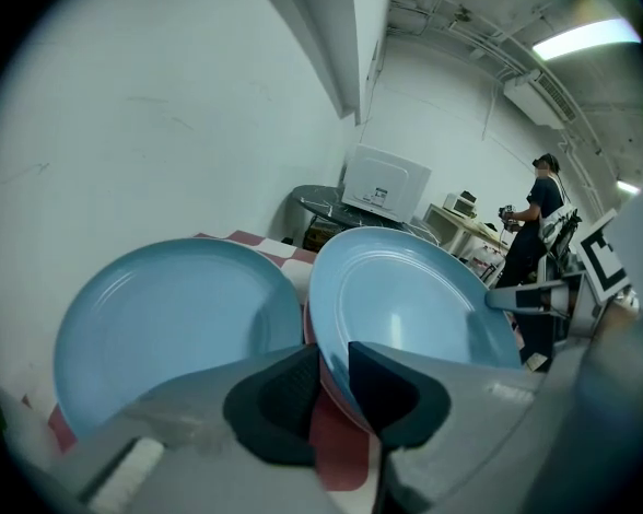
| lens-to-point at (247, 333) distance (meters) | 0.148 |
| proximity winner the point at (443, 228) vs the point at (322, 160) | point at (322, 160) |
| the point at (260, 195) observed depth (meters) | 0.563 |
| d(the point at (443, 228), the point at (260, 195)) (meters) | 2.743 |
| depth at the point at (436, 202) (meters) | 2.091 |
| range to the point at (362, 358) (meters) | 0.079 |
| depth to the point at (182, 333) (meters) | 0.127 |
